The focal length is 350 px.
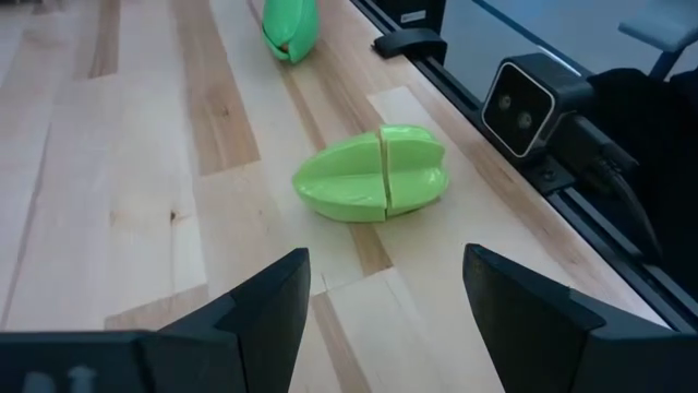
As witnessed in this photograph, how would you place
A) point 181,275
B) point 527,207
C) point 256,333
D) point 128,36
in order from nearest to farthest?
point 256,333, point 181,275, point 527,207, point 128,36

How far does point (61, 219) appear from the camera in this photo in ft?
0.656

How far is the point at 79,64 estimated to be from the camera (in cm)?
30.8

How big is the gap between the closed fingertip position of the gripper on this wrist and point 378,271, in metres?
0.071

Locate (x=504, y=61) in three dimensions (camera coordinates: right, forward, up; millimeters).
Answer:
(88, 204, 81)

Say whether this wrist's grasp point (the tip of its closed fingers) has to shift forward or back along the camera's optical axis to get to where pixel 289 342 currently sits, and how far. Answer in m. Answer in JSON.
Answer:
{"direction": "back", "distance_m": 0.025}

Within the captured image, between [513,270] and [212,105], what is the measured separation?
0.251m

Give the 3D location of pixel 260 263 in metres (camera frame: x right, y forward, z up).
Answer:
(-0.048, 0.182, -0.033)

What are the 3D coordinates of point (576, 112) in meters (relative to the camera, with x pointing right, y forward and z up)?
(0.120, 0.187, 0.047)

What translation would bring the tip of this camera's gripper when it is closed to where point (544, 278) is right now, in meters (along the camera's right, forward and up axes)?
(0.034, -0.029, 0.001)

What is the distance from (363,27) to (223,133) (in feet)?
0.622

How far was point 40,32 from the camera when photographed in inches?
13.71

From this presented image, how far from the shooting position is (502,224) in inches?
7.75

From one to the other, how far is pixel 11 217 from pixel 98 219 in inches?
2.02

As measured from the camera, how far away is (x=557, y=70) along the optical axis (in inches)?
7.59

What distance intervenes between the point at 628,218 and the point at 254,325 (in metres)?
0.211

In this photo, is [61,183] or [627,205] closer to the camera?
[627,205]

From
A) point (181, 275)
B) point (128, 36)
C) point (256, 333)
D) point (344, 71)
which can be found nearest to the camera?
point (256, 333)

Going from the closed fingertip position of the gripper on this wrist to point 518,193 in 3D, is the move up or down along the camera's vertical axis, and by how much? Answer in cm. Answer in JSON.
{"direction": "up", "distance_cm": 2.3}

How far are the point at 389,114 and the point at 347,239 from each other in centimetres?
11.2

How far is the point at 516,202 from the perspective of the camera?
8.12 inches

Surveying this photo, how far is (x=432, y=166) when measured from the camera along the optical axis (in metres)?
0.179

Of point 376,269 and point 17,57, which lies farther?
point 17,57

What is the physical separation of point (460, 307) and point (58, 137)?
287mm

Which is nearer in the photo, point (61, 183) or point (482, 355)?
point (482, 355)

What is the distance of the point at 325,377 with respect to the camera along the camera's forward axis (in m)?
0.148

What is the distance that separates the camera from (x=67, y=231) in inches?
7.65
